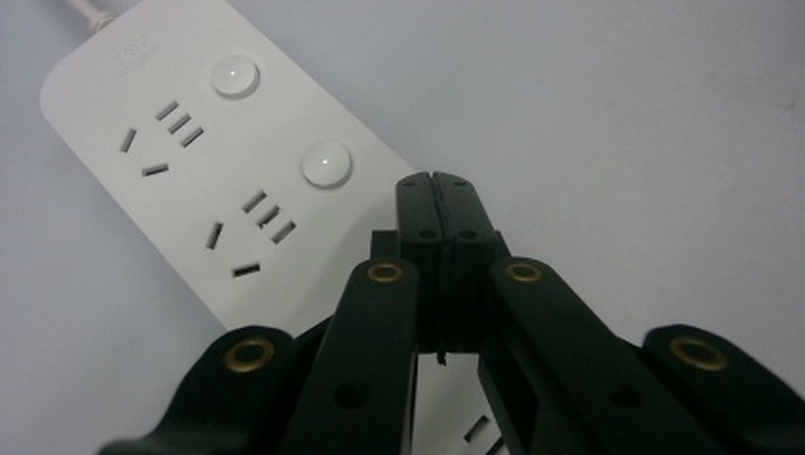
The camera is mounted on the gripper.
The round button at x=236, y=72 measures 1.5 cm across.
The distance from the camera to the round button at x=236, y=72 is 12.6 cm.
